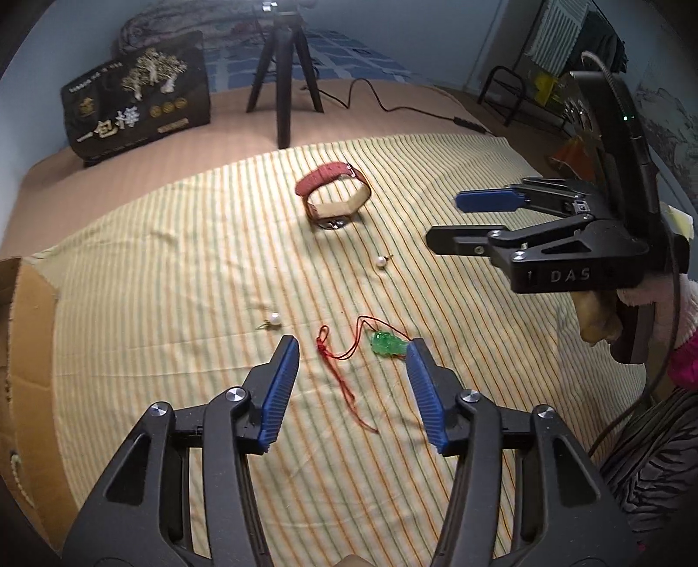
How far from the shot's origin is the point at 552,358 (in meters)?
0.198

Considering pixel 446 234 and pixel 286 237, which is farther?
pixel 286 237

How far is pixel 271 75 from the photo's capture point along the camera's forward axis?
1.522 feet

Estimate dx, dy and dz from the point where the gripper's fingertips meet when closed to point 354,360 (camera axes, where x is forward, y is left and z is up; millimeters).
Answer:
(45, -3, -22)

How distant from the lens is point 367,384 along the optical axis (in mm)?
168

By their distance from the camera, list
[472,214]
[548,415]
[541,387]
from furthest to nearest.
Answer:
[472,214] → [541,387] → [548,415]

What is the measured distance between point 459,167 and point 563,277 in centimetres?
27.3

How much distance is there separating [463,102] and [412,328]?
187.1 centimetres

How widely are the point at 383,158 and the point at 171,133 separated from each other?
303 millimetres

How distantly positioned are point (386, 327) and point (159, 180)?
0.935ft

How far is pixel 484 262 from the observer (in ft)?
0.791

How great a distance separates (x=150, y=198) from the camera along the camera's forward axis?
0.216 metres

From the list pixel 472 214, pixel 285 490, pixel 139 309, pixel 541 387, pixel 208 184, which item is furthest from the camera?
pixel 472 214

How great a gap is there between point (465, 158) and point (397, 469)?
37.9 centimetres

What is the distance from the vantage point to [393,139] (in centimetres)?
32.8

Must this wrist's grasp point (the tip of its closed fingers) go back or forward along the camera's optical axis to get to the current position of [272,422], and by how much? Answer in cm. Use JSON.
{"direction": "back", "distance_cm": 5.8}

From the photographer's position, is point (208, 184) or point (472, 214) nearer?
point (208, 184)

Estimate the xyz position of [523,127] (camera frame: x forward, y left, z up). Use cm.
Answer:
(148.8, -131.3, 111.6)

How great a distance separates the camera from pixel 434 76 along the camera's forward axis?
1.472 m

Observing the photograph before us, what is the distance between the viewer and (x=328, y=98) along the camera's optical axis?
0.384 metres

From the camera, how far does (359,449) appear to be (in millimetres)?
144

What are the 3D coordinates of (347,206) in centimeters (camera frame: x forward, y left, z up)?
(24.0, 0.3, 6.3)

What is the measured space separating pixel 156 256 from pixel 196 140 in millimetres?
191

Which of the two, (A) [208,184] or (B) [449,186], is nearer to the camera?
(A) [208,184]

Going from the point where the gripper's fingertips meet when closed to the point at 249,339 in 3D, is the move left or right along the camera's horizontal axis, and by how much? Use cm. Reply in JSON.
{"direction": "left", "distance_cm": 6.8}

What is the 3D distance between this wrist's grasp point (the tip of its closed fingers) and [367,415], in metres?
0.063

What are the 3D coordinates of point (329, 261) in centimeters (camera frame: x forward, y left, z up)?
(21.2, 1.6, 1.1)
